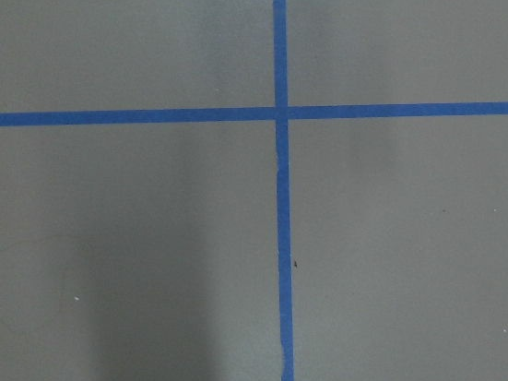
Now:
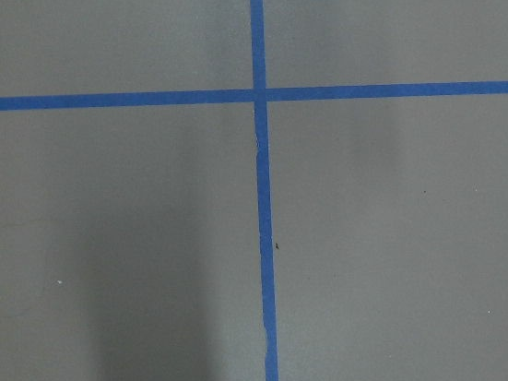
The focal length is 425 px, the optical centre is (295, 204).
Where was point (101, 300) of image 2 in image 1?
[118, 316]
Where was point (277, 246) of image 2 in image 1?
[295, 264]
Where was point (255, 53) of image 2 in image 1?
[277, 71]
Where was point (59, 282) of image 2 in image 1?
[76, 299]
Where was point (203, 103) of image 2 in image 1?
[223, 120]
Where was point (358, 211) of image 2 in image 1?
[376, 230]
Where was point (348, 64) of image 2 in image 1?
[369, 83]
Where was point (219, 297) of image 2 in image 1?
[237, 314]
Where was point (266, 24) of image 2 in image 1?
[288, 42]
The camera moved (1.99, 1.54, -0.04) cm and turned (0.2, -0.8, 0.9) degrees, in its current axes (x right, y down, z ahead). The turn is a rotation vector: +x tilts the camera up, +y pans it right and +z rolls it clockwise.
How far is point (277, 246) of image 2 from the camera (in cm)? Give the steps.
In image 1: (295, 264)
Lens distortion: small
With the camera's turn undone = (295, 264) rotated by (-0.2, 0.8, -0.9) degrees = (302, 265)
Shift in x = 302 - 277 = 25 px
Pixels from centre = 302 - 295 = 7 px
Depth = (focal length · move right - pixels from centre · move ahead) / shift = (425 · 1.99 - 7 · (-0.04)) / 25 = (845.75 - (-0.28)) / 25 = 846.03 / 25 = 33.8 cm
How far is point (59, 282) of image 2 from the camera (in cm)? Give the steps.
In image 1: (76, 299)
Lens distortion: small
With the camera's turn undone = (76, 299) rotated by (-0.2, 0.8, -0.9) degrees = (85, 303)
Shift in x = 85 - 59 = 26 px
Pixels from centre = 85 - 295 = -210 px
Depth = (focal length · move right - pixels from centre · move ahead) / shift = (425 · 1.99 - (-210) · (-0.04)) / 26 = (845.75 - 8.4) / 26 = 837.35 / 26 = 32.2 cm
